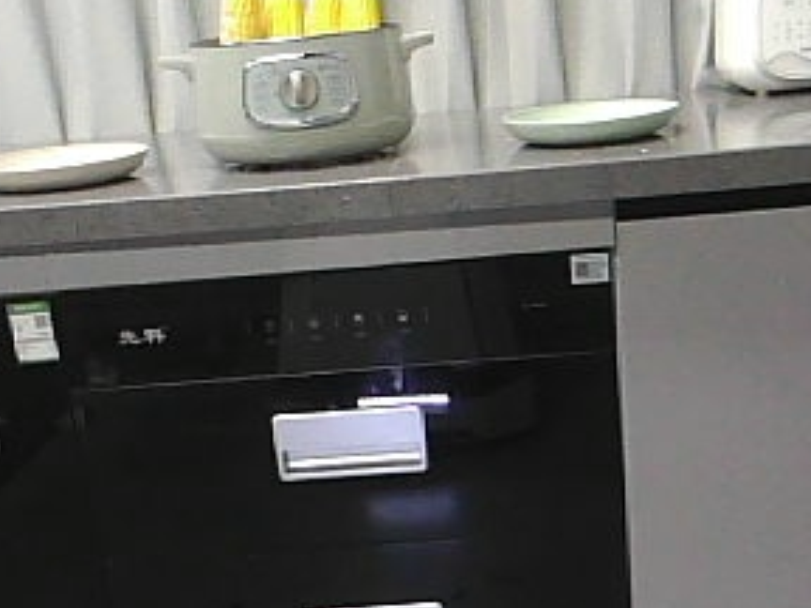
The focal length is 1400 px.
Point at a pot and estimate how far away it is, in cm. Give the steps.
Pixel: (311, 99)
Opposite edges: (294, 40), (306, 161)
Size in pixels = √((306 − 294)² + (161 − 40)²) = 122 px
True size ≈ 12.3 cm
Depth = focal length × true size / size in pixels = 1400 × 12.3 / 122 = 141.1 cm
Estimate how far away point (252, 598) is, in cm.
158.7
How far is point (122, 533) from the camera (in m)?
1.56
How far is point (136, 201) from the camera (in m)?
1.42
